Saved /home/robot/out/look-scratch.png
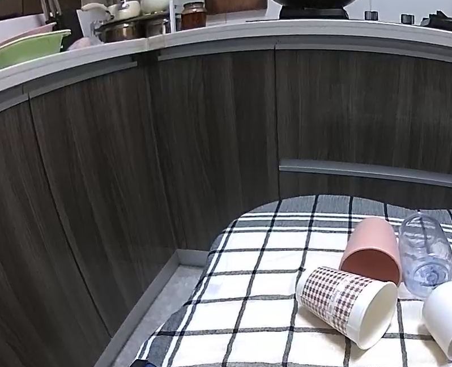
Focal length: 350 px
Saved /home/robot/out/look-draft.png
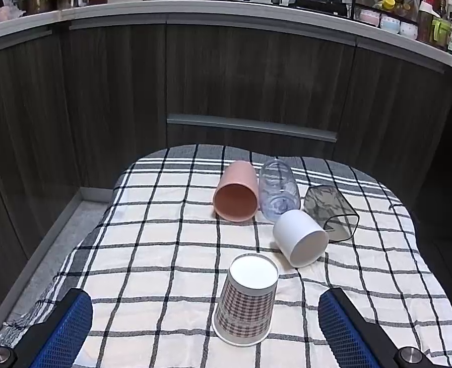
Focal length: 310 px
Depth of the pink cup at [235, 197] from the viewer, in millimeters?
About 515 mm
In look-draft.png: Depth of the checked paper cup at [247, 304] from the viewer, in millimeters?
About 293 mm
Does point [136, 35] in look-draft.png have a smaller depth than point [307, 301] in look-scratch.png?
No
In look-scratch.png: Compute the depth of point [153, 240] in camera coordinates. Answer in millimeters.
About 1103 mm
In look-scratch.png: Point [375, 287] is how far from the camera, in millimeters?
About 295 mm
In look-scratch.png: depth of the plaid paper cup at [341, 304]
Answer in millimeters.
About 304 mm
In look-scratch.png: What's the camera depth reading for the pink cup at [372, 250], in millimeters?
About 362 mm
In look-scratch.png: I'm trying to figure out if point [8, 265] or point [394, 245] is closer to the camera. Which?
Point [394, 245]
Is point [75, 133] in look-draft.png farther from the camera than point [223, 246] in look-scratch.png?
Yes
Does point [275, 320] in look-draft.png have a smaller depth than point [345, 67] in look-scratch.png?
Yes
